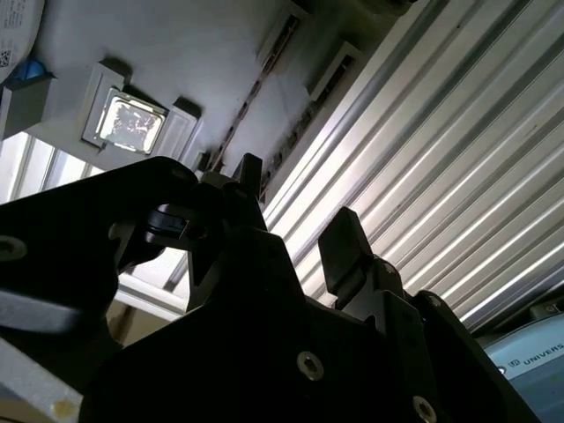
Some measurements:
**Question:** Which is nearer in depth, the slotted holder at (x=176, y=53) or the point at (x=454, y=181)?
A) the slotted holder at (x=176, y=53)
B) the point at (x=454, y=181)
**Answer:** A

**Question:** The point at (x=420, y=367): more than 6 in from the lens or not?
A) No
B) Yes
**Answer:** A

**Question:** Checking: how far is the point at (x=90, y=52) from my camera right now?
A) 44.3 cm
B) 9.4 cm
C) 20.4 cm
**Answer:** C

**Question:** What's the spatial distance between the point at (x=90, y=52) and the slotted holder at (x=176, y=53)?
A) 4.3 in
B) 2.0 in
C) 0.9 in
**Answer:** B

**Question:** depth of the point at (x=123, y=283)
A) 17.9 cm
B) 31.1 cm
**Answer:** B

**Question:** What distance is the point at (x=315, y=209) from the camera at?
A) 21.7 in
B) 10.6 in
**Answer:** B

